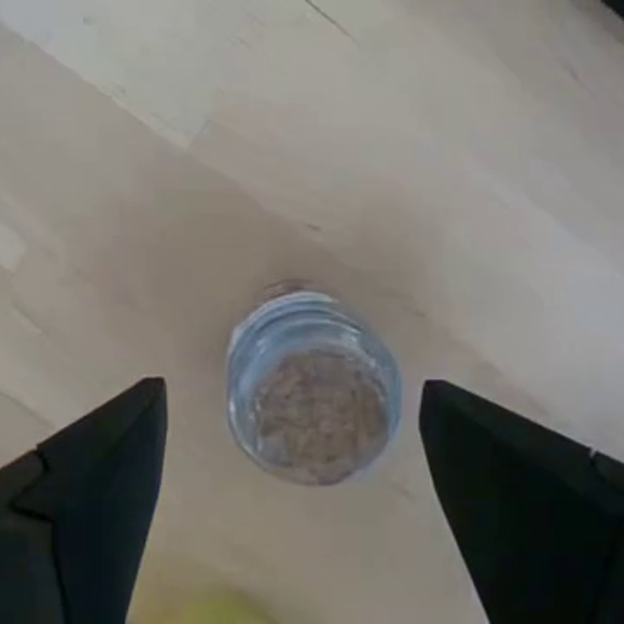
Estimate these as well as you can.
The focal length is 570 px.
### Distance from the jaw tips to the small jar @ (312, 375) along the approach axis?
approximately 1.3 cm

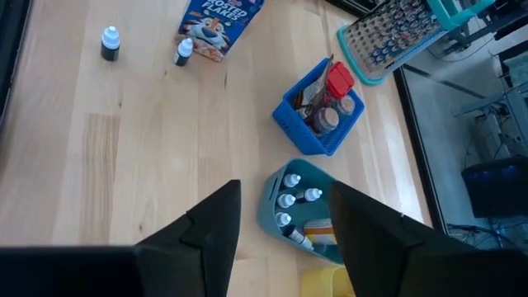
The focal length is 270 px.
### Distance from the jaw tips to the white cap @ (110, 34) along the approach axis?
approximately 22.7 cm

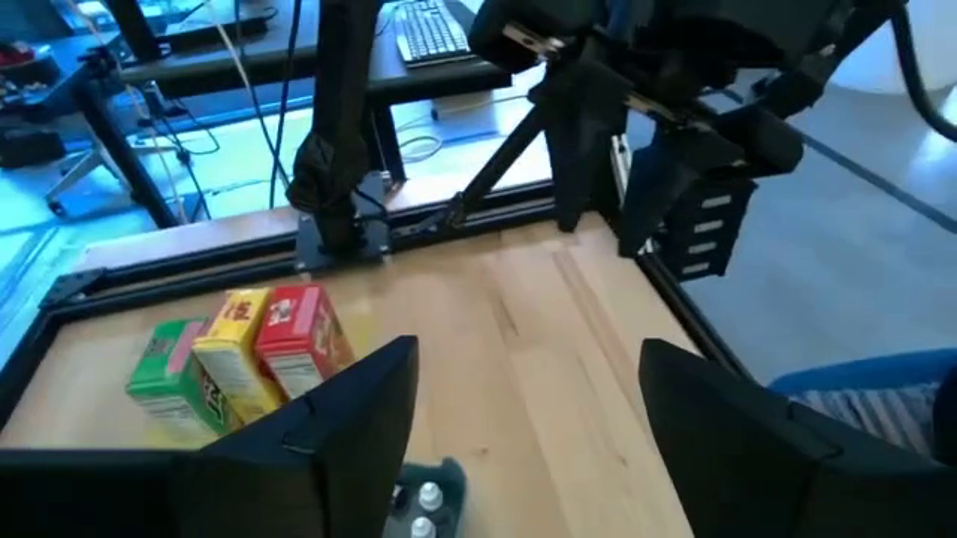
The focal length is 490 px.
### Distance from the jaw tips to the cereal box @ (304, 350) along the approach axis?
approximately 25.1 cm

